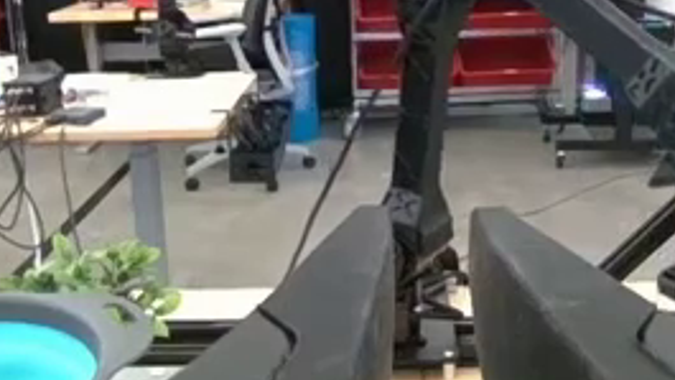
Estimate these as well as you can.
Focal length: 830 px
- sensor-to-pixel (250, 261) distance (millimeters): 3215
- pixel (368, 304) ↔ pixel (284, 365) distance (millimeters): 14
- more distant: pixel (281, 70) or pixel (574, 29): pixel (281, 70)
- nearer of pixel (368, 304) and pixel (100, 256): pixel (368, 304)
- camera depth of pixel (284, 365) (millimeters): 66
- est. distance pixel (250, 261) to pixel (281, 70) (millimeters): 1171
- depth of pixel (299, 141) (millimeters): 4563
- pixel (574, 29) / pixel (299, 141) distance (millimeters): 3921
